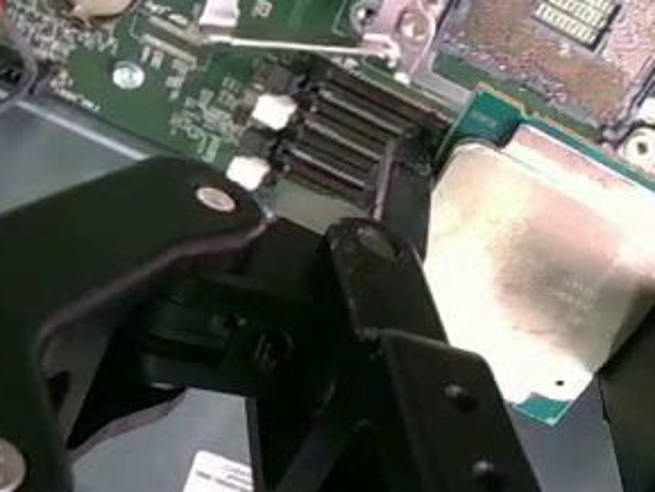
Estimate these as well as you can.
the cpu at (545,275) compared to the spot at pixel (89,325), nearer: spot at pixel (89,325)
camera-to-spot at pixel (336,368) distance (centimetres): 10
nearer to lens (the spot at pixel (533,173) / the spot at pixel (109,35)): spot at pixel (533,173)
the spot at pixel (123,164) z-depth (centimetres): 27
greater camera distance (the spot at pixel (96,130), the spot at pixel (234,425)): spot at pixel (96,130)
